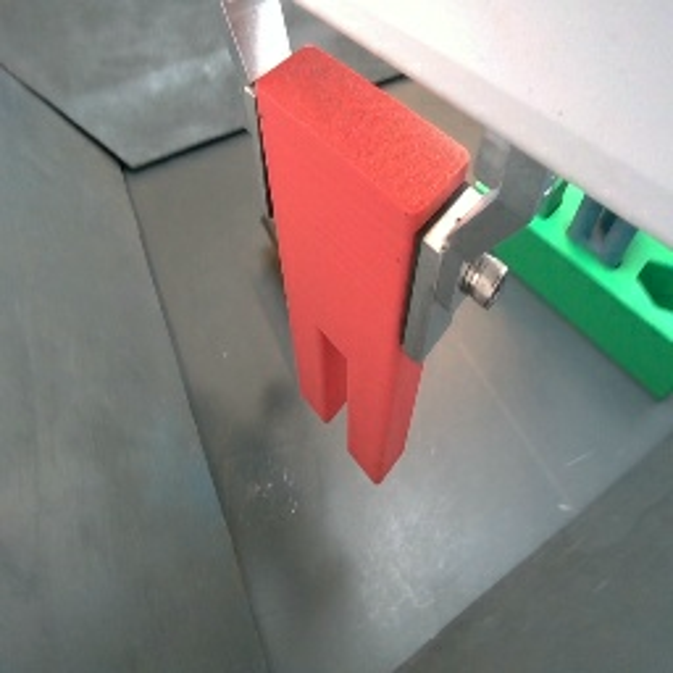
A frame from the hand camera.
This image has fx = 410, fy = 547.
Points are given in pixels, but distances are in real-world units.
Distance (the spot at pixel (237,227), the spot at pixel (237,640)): 13 inches
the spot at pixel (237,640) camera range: 10 inches
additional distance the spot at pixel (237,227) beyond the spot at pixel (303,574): 7 inches
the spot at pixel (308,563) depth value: 12 inches
